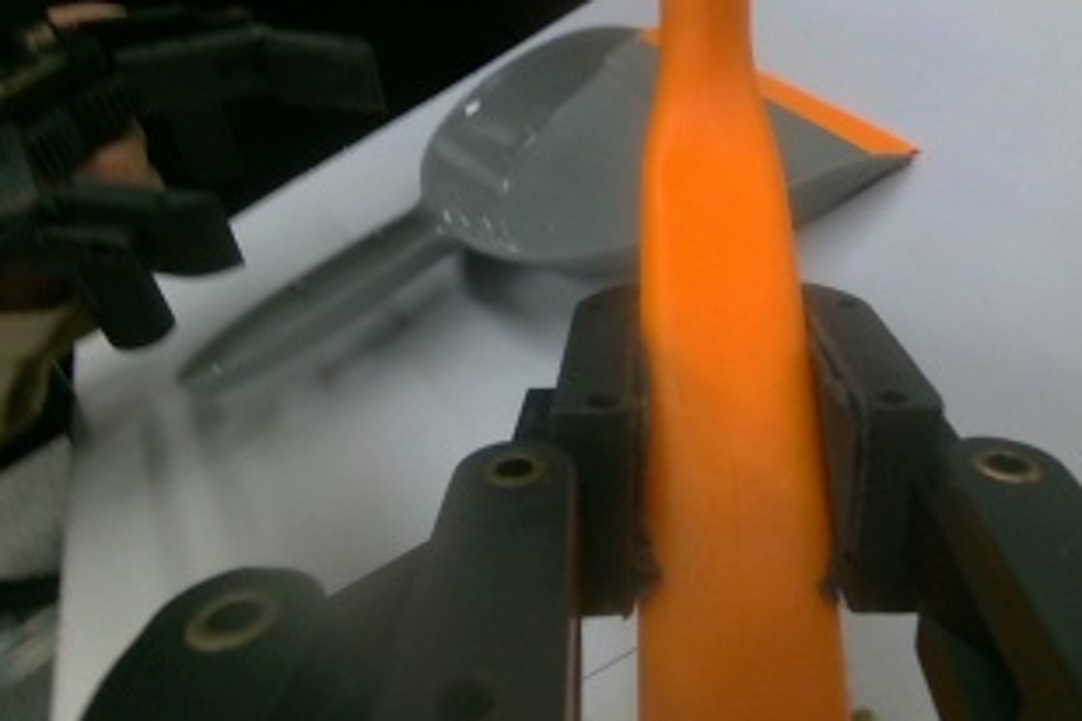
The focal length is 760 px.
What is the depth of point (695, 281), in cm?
8.6
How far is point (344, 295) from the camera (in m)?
0.262
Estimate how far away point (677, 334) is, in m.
0.087
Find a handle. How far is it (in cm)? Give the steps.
Pixel: (348, 281)
Opposite edges: (189, 388), (435, 228)
Apparent size = √((435 - 189)² + (388 - 228)²) = 293 px
True size ≈ 9.8 cm
Distance = focal length × true size / apparent size = 760 × 9.8 / 293 = 25.4 cm
